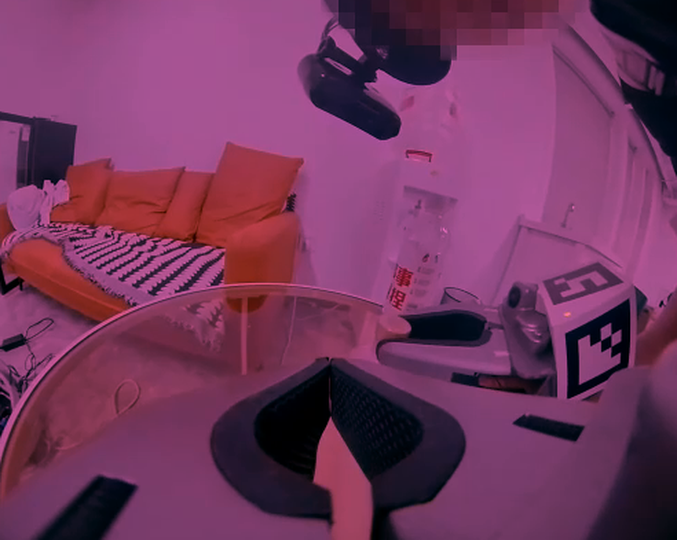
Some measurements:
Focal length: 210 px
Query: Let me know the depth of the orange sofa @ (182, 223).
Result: I'd say 775 millimetres.
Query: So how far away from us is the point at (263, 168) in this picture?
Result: Maybe 874 millimetres.
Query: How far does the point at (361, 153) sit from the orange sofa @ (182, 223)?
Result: Close to 938 millimetres.
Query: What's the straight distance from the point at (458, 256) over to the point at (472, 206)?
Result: They're about 321 millimetres apart.
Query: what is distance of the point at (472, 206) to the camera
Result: That's 1129 millimetres.
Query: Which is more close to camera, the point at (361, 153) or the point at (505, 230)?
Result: The point at (361, 153) sits closer.
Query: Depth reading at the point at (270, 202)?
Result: Estimated at 855 millimetres.
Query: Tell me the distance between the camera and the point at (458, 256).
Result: The camera is 1235 millimetres from the point at (458, 256).
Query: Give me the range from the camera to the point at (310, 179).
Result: Somewhere near 1018 millimetres.
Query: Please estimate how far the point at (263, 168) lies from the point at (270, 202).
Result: That's roughly 190 millimetres.
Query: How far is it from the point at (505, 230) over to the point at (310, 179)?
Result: approx 1316 millimetres
